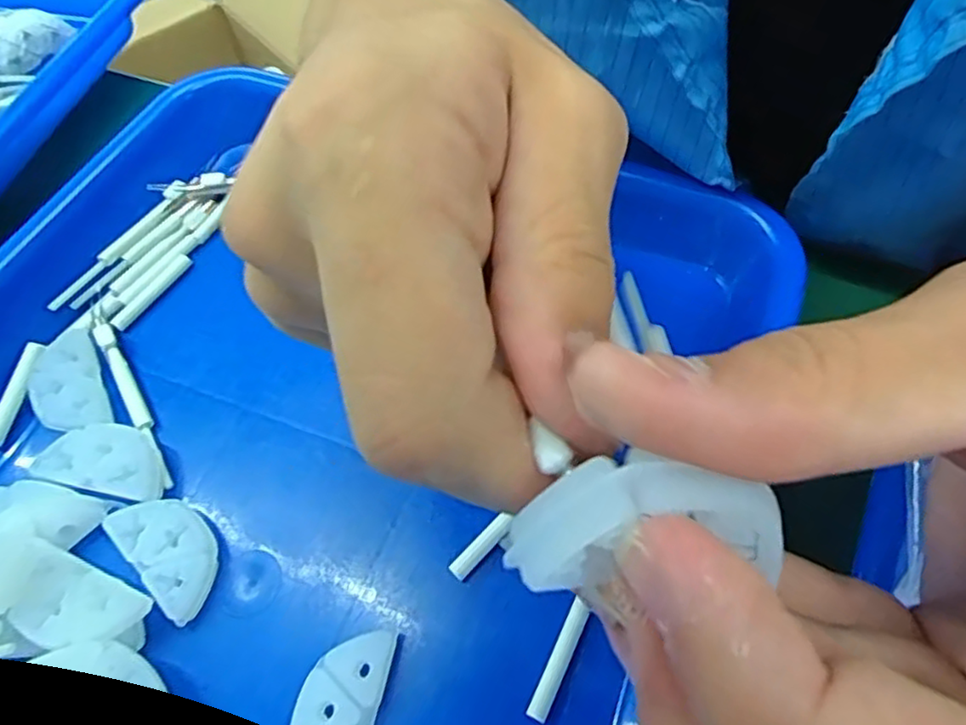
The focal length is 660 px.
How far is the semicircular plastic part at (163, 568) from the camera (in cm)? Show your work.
Edge pixels: (118, 509), (196, 617)
Physical span ≈ 3.8 cm
Span in the image = √((196 − 118)² + (617 − 509)²) = 133 px
Depth = focal length × physical span / span in the image = 660 × 3.8 / 133 = 18.9 cm
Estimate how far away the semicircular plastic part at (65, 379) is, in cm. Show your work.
Edge pixels: (66, 329), (91, 425)
Physical span ≈ 3.2 cm
Span in the image = √((91 − 66)² + (425 − 329)²) = 99 px
Depth = focal length × physical span / span in the image = 660 × 3.2 / 99 = 21.3 cm
